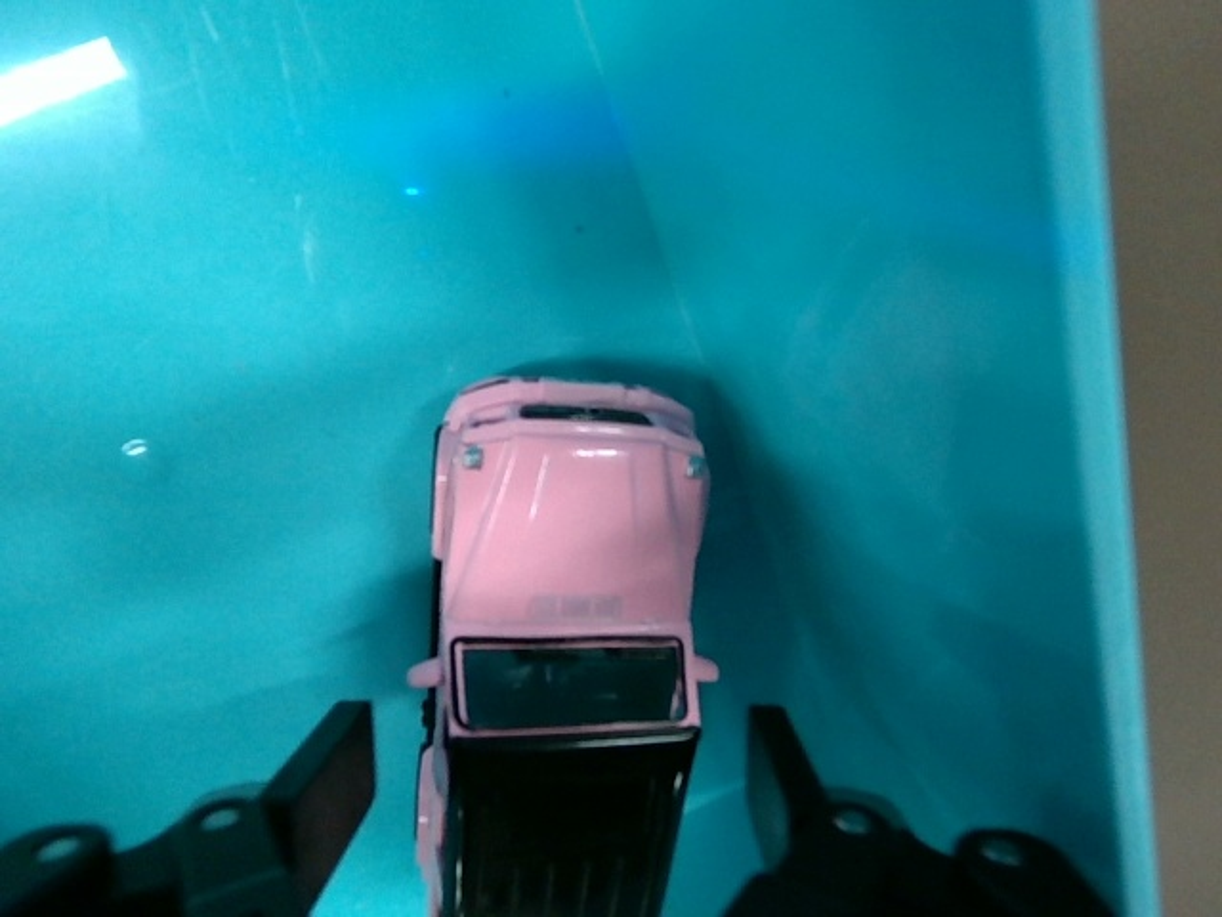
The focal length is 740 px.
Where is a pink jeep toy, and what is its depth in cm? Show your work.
Pixel: (562, 673)
Opposite edges: (434, 647), (692, 647)
Size in pixels = 692 - 434 = 258 px
Actual size ≈ 4.7 cm
Distance = focal length × actual size / size in pixels = 740 × 4.7 / 258 = 13.5 cm
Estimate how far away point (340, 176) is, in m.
0.135
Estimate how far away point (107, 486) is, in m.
0.147
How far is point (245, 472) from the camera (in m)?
0.152
